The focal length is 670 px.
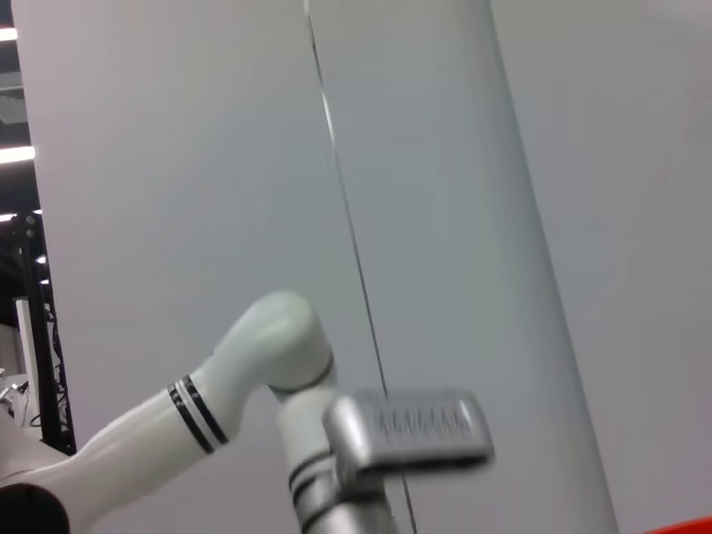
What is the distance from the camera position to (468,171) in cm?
94.9

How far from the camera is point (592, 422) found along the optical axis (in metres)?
0.89

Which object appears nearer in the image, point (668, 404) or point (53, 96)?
point (668, 404)

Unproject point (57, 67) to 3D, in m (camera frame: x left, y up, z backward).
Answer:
(0.420, 0.280, -0.934)

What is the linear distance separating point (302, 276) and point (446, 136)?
0.29 metres

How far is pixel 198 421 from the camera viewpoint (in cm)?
54.8

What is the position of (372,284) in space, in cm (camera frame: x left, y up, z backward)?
(-1.2, -1.8, -91.0)

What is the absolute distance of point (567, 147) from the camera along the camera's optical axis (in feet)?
2.89

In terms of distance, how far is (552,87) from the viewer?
2.941 feet

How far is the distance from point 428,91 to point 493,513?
1.908 ft

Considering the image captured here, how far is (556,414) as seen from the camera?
2.966 feet

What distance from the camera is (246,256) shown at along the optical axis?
2.974 ft

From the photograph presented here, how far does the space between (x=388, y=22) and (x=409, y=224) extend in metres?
0.30

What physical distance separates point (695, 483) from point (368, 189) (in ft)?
1.76

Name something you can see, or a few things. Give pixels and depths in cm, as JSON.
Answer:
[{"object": "grey wall", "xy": [501, 166], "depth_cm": 95.4}]

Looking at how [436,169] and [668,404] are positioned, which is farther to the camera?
[436,169]

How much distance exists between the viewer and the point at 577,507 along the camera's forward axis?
35.01 inches
